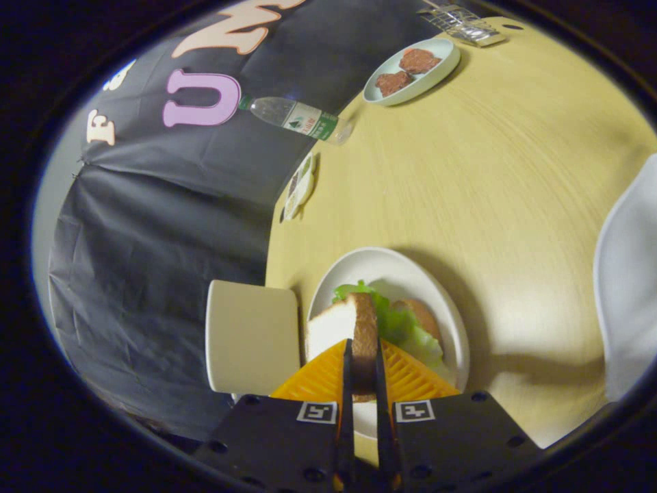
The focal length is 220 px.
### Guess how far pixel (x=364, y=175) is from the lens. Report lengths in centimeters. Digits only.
29.7

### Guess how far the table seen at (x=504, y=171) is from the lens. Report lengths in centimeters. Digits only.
11.7

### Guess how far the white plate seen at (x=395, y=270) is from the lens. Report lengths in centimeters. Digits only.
18.4

